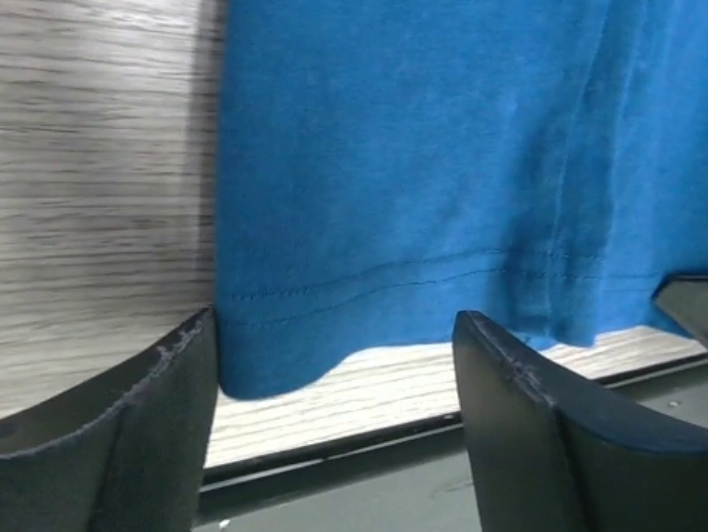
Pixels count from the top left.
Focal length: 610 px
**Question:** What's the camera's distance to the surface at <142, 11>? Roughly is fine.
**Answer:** Maybe 11 cm.

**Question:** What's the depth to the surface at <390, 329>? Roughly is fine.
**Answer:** That's 18 cm.

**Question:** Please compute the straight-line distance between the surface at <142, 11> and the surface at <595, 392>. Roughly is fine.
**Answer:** Around 11 cm.

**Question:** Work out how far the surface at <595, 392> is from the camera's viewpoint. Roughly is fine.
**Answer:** Around 9 cm.

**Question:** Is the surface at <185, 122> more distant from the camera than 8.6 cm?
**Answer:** yes

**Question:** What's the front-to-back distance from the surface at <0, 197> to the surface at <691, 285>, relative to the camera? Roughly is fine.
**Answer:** 11 cm more distance.

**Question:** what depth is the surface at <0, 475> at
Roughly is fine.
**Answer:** It's about 5 cm away.

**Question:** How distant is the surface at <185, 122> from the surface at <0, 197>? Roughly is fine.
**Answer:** I get 4 cm.

